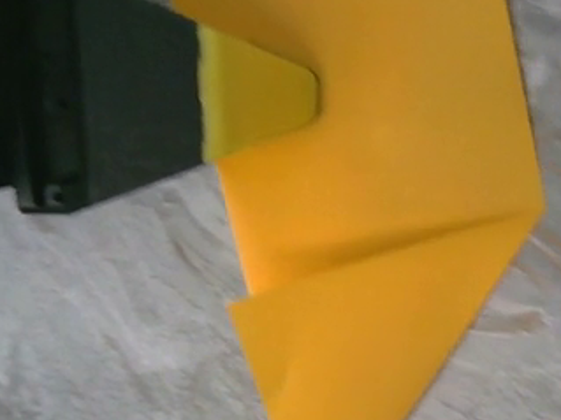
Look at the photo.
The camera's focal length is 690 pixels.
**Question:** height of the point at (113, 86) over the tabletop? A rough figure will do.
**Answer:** 8 cm

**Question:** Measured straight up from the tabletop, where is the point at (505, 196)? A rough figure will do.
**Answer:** 0 cm

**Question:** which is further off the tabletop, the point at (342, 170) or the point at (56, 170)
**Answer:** the point at (56, 170)

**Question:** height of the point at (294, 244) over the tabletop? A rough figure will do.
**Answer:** 2 cm

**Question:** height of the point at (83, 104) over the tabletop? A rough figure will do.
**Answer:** 8 cm

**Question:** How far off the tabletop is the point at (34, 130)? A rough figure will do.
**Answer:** 8 cm

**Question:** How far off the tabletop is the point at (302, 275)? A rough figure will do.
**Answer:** 2 cm

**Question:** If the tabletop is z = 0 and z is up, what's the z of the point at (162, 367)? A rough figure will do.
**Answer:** 0 cm

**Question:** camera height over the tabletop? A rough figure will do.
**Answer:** 19 cm

